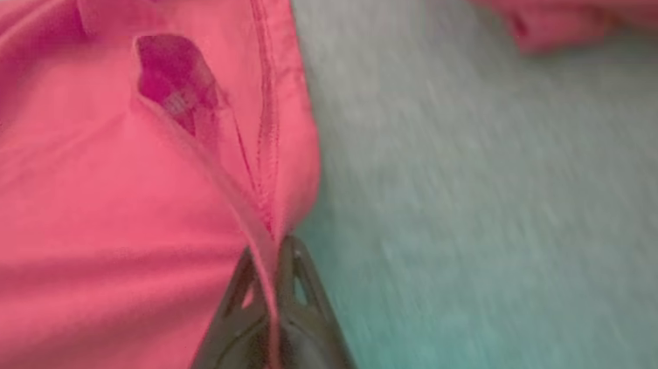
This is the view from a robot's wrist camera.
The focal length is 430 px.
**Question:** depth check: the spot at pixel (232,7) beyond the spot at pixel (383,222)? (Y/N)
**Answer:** Y

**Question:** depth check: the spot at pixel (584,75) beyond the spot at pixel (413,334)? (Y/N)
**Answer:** Y

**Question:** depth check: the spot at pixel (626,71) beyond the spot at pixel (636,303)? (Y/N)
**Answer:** Y

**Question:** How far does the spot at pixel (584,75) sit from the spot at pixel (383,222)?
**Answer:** About 8.3 cm

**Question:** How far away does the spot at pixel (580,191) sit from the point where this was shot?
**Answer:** About 13.4 cm

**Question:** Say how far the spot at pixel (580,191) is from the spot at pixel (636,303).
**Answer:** About 3.3 cm

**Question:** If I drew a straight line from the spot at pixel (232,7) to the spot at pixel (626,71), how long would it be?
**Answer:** About 15.0 cm

